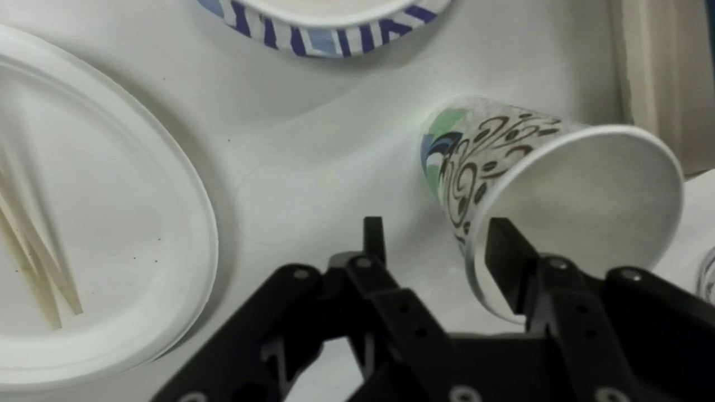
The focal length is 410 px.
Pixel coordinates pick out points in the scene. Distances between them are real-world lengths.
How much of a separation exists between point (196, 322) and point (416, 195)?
0.572ft

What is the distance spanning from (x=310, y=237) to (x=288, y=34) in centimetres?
13.1

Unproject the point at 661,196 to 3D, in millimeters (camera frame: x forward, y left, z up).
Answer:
(162, -118, 2)

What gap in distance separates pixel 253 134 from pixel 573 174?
16.6 centimetres

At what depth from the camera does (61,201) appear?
22.8 centimetres

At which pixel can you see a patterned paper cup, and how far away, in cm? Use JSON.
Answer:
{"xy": [497, 146], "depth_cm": 16.2}

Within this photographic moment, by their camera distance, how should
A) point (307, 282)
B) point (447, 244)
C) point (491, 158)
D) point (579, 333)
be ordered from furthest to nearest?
point (447, 244) → point (491, 158) → point (307, 282) → point (579, 333)

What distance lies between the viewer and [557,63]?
0.797ft

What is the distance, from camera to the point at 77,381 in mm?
273

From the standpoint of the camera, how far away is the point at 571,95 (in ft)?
0.835

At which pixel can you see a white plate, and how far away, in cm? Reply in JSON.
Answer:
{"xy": [140, 223], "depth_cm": 24.1}

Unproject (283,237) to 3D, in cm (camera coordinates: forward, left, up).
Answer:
(26.5, 5.0, -2.3)

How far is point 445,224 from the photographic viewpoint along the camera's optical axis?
283mm

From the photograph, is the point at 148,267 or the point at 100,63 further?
the point at 148,267

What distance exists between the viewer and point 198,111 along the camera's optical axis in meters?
0.220

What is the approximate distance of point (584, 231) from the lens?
0.624ft

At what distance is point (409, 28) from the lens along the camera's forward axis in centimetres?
19.0

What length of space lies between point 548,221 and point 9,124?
27.3 centimetres

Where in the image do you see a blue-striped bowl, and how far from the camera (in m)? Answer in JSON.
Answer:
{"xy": [335, 41], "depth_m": 0.183}

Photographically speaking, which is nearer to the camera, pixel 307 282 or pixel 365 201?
pixel 307 282
